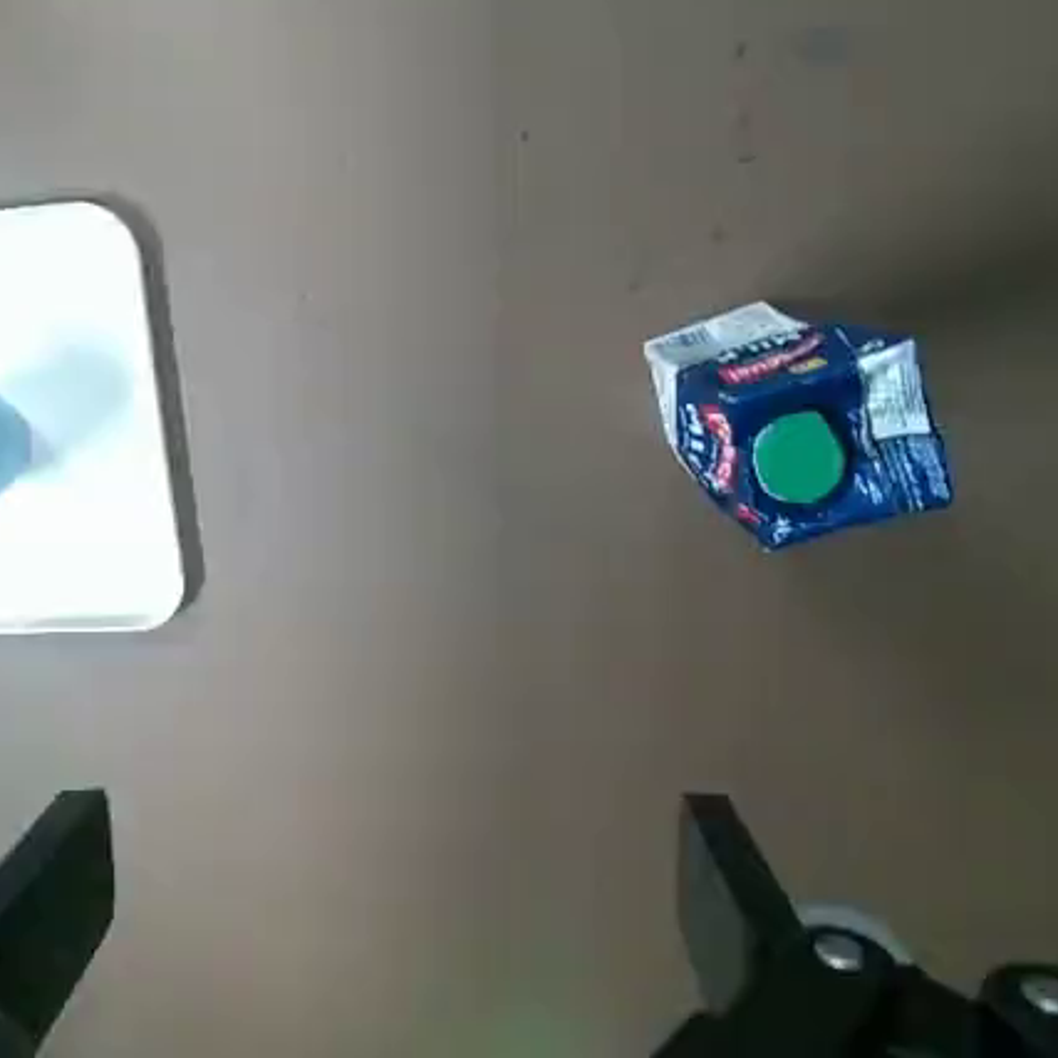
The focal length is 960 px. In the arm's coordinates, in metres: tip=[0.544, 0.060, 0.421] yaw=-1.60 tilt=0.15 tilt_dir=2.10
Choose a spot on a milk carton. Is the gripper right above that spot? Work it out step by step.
Milk carton: at (804, 457)
Going straight down, the gripper lands at: (530, 423)
Offset right in the picture ≈ 0.114 m
Offset up in the picture ≈ 0.016 m, after correcting for the viewing angle (in raw pixels, the point is below the landing spot)
Picture right, in the arm's axes = (cos(yaw), sin(yaw)) = (cos(-1.60), sin(-1.60)) = (-0.029, -1.000)
Picture up, in the arm's axes = (-sin(yaw), cos(yaw)) = (1.000, -0.029)
Move = offset right × picture right + offset up × picture up = 0.114 × (-0.029, -1.000) + 0.016 × (1.000, -0.029) = (0.013, -0.114) m
Goal = tip + move = (0.544, 0.060) + (0.013, -0.114) = (0.557, -0.054) m
Distance to move = √(0.013² + (-0.114)²) = 0.115 m
Lined up (within 0.02 m)? 0.115 ≥ 0.02, so no
